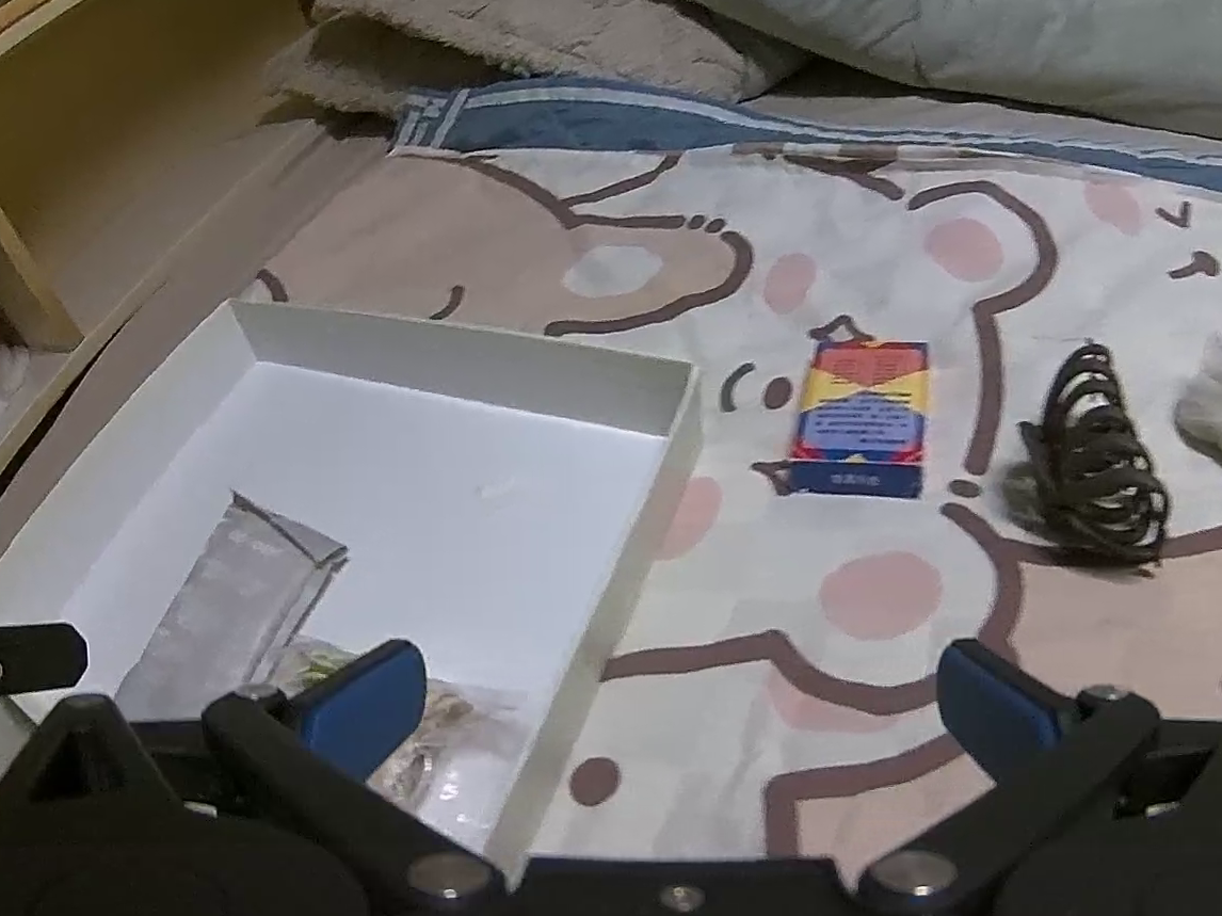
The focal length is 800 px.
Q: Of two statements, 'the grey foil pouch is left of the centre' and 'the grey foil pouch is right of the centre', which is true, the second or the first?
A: The first
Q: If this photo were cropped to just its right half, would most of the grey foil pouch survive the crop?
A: No
